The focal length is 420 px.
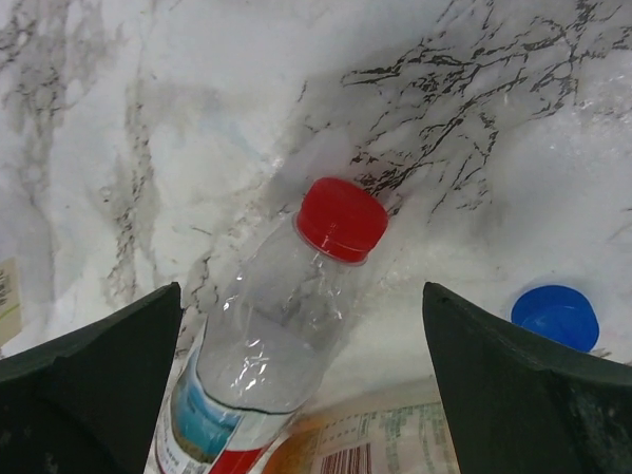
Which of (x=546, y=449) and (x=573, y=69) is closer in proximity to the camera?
(x=546, y=449)

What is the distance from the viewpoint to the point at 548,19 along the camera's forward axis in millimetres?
128

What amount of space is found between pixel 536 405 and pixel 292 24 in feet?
0.455

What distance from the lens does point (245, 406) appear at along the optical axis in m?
0.162

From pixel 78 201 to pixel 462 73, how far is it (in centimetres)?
18.8

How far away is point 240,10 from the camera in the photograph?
5.91 inches

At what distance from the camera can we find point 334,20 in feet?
0.472

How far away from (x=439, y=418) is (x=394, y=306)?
55 millimetres

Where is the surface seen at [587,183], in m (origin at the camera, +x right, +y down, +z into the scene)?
(0.097, -0.019, 0.146)

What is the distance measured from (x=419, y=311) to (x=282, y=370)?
0.067 metres

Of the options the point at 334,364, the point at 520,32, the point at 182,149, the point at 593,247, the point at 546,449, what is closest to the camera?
the point at 546,449

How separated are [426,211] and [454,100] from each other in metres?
0.043

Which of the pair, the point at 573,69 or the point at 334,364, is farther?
the point at 334,364

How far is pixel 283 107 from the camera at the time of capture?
6.36 inches

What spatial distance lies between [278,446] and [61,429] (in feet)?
0.623

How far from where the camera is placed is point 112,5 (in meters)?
0.161

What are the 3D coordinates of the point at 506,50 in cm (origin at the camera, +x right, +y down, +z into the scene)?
(6.3, -6.1, 13.5)

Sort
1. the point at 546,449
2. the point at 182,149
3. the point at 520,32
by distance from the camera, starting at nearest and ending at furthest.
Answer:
the point at 546,449
the point at 520,32
the point at 182,149

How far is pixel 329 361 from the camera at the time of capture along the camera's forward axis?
8.37 inches

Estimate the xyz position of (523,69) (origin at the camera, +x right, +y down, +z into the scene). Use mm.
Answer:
(69, -55, 136)

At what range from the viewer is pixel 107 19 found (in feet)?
0.539

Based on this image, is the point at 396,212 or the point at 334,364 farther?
the point at 334,364

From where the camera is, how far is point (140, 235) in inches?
8.21
